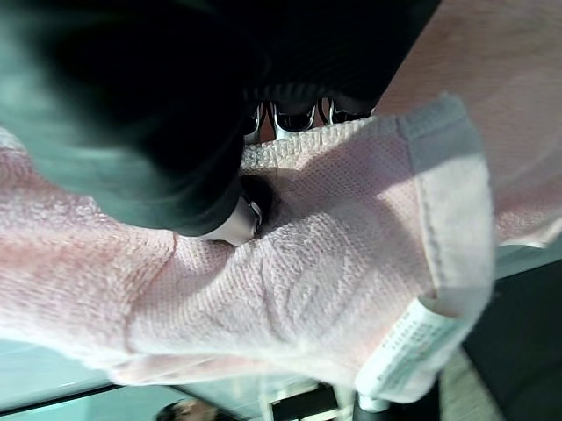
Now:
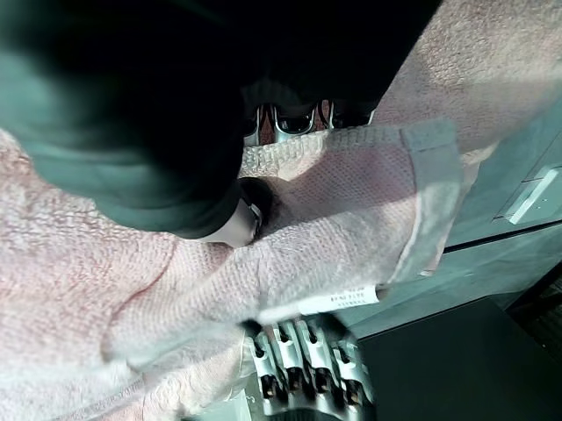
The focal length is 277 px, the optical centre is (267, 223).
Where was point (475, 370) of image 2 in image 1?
out of view
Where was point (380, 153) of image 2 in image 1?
moved
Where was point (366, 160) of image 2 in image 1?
moved
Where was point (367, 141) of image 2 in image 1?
moved
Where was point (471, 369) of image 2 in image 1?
out of view
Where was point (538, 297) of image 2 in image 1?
out of view
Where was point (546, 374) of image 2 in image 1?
out of view
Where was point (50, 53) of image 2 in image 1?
on the gripper
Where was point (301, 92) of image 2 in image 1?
on the gripper
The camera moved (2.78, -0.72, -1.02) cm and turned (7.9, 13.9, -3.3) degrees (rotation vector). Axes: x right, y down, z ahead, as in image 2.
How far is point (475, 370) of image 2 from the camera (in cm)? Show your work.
In image 1: out of view, so can't triangulate
Depth by eye ≈ 48.7 cm
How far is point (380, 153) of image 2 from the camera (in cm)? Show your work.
In image 1: it moved, so can't triangulate
Depth by eye ≈ 10.4 cm
